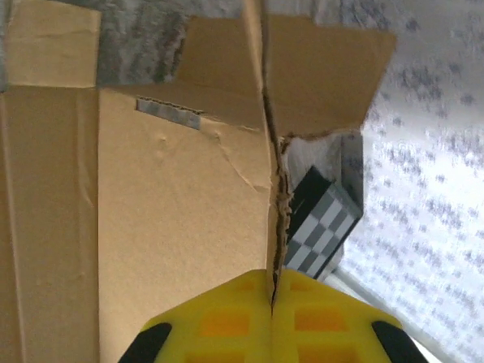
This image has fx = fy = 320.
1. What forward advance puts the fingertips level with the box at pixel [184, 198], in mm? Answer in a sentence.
The approach-axis offset between the TCP and the box at pixel [184, 198] is 69 millimetres.
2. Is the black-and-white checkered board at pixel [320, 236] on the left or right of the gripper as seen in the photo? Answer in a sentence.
To grasp the black-and-white checkered board at pixel [320, 236], the jaws have to slide right.
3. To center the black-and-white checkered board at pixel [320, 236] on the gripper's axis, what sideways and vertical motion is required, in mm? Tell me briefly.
Shift 81 millimetres to the right and 231 millimetres down.
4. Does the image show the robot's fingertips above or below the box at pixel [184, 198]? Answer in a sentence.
The robot's fingertips appear below the box at pixel [184, 198] in the image.
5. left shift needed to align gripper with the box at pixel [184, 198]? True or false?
true
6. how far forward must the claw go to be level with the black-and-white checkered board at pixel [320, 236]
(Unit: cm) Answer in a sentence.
Along where the gripper points, the separation between its tips and the black-and-white checkered board at pixel [320, 236] is 32.5 centimetres.
